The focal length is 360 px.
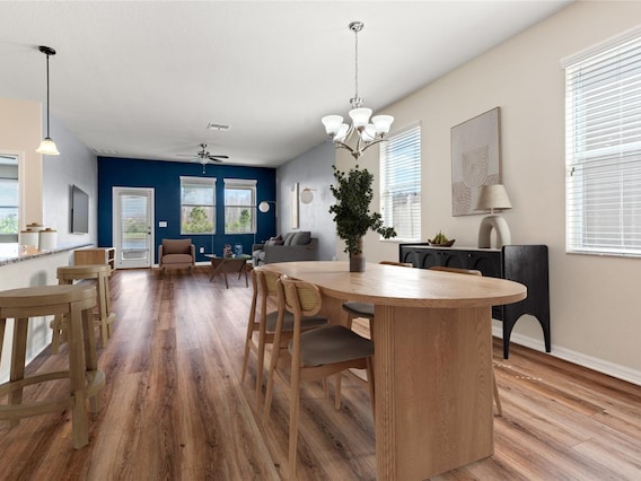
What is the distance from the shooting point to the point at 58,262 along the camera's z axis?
11.5 ft

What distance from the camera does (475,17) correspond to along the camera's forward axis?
9.75 feet

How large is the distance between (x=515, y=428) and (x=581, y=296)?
4.80ft

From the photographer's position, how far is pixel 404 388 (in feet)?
4.70

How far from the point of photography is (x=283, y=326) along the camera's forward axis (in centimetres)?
214

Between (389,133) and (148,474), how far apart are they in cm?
470

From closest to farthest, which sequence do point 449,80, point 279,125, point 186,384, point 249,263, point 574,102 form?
point 186,384, point 574,102, point 449,80, point 279,125, point 249,263

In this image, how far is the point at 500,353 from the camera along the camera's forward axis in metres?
2.96

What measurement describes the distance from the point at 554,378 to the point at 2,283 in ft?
12.0

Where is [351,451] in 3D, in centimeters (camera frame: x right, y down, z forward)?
(14, 96, 166)

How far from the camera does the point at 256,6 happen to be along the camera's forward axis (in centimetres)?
284

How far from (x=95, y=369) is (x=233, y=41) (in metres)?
2.94

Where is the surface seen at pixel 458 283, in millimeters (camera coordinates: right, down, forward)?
(620, 195, 1624)

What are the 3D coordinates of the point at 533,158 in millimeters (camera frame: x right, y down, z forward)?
(1805, -694, 3071)

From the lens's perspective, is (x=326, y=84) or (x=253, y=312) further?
(x=326, y=84)

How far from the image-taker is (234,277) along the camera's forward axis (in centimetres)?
775

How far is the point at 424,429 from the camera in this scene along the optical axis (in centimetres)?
146

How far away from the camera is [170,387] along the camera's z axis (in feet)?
7.62

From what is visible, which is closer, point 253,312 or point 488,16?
point 253,312

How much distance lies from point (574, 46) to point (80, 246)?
7.66m

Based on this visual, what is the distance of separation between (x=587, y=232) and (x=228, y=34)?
3.40m

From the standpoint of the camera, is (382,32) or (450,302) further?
(382,32)

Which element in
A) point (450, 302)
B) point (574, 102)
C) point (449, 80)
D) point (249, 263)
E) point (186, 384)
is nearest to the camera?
point (450, 302)
